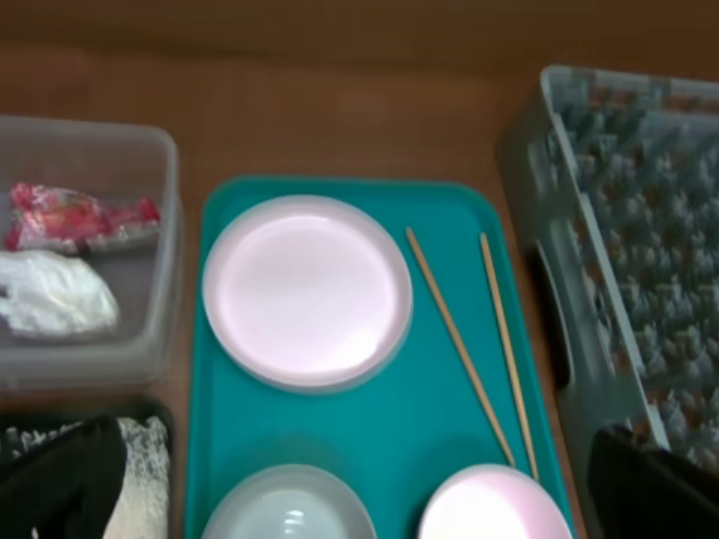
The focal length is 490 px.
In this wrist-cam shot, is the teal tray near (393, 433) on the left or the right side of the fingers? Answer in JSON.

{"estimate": "right"}

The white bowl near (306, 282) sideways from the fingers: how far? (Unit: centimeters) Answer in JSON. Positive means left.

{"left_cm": 5.0}

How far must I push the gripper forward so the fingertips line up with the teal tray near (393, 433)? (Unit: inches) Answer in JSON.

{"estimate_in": 9.5}

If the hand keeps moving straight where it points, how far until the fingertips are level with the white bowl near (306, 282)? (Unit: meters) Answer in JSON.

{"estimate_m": 0.331}

